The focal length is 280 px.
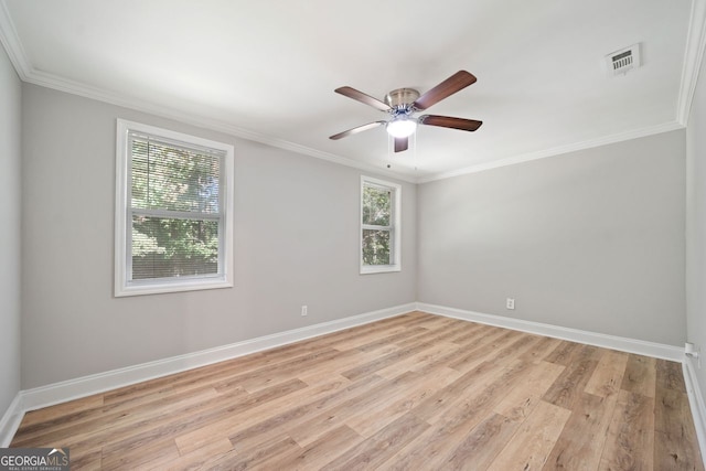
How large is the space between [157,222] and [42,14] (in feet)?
5.05

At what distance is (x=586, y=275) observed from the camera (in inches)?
136

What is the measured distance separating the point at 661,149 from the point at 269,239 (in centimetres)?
434

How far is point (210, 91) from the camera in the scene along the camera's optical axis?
92.5 inches

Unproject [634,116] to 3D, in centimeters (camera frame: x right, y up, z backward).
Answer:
(276, 117, -279)

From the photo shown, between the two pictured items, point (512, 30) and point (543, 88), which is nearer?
point (512, 30)

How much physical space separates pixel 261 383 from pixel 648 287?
4.06 m

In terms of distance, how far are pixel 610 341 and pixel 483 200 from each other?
2.29 metres

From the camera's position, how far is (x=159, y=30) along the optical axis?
66.6 inches

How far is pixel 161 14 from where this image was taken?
5.18 ft

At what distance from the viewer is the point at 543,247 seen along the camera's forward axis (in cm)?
379

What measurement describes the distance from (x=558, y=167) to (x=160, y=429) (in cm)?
480

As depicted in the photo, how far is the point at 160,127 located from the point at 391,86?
2.12 metres

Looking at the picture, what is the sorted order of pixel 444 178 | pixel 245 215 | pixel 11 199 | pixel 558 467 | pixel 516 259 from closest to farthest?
pixel 558 467, pixel 11 199, pixel 245 215, pixel 516 259, pixel 444 178

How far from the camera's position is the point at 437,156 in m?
4.02

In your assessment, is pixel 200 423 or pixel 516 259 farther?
pixel 516 259

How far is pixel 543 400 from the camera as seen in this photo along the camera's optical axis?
7.11 feet

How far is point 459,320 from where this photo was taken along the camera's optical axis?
177 inches

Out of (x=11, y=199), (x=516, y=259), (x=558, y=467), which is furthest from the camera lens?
(x=516, y=259)

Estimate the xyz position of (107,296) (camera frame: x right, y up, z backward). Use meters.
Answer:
(-2.03, -0.50, -2.35)

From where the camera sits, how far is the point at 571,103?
252 cm

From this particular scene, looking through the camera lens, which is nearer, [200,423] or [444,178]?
[200,423]

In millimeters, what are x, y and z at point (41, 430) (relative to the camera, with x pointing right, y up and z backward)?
(-1989, -1246, -1817)
